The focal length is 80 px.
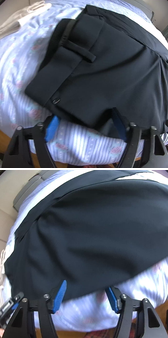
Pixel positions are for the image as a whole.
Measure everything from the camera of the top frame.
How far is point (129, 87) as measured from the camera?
115 millimetres

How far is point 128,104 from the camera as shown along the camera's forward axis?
0.109 meters

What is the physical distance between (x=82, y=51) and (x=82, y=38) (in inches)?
0.94

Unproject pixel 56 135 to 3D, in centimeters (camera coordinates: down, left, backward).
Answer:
(8.1, 4.5, -10.1)

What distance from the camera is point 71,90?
0.338 feet

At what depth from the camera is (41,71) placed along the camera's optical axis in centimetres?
10.3

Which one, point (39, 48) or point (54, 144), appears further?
point (39, 48)

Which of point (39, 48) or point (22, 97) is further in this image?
point (39, 48)

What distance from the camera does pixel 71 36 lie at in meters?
0.108

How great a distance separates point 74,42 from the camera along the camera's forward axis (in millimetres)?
113

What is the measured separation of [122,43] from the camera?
0.418 ft

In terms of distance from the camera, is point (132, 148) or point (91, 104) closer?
point (132, 148)

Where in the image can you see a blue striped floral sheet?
(7, 67)

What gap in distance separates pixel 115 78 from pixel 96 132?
89mm

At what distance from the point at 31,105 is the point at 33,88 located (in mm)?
38

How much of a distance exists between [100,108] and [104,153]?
9.4 centimetres

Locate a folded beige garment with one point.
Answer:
(19, 22)

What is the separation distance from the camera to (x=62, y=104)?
95 mm

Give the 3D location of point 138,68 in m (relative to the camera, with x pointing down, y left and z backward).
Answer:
(-0.031, -0.104, -0.127)
